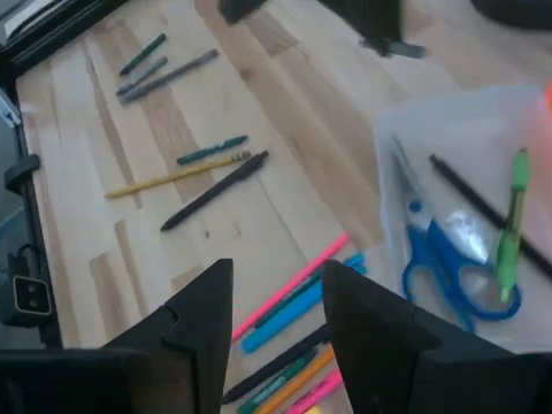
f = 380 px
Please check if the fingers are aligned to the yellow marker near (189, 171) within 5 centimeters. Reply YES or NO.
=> NO
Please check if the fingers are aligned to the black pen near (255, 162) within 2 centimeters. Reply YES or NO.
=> NO
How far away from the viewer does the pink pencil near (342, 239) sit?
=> around 34.3 centimeters
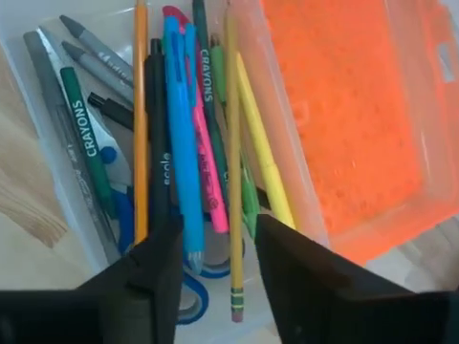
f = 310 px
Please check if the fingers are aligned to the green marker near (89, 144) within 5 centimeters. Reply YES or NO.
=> NO
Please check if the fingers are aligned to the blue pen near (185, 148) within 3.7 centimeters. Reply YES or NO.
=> YES
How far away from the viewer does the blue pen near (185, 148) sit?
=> around 17.7 centimeters
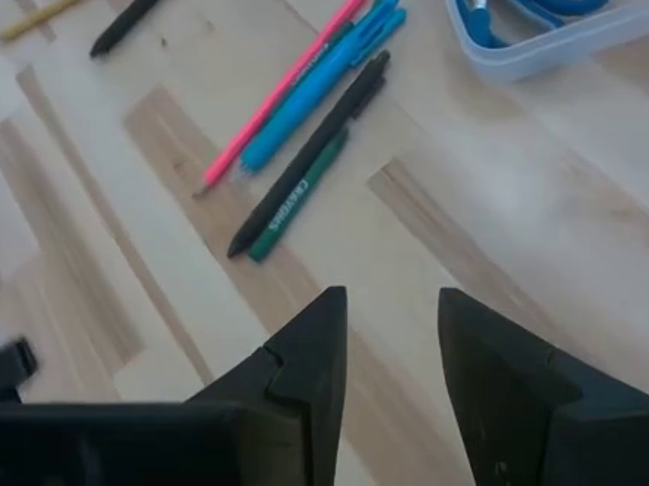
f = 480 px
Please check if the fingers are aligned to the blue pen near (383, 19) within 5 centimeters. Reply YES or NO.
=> NO
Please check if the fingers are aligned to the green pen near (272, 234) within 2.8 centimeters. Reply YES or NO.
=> NO
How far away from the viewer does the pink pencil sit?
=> around 28.0 centimeters
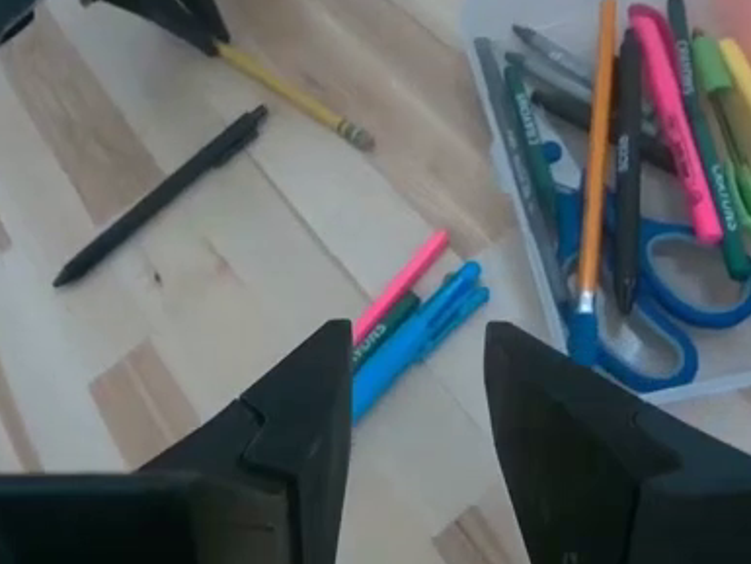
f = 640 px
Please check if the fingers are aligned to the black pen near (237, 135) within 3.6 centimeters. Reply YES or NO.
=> NO
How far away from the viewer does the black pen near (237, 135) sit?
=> around 34.6 centimeters
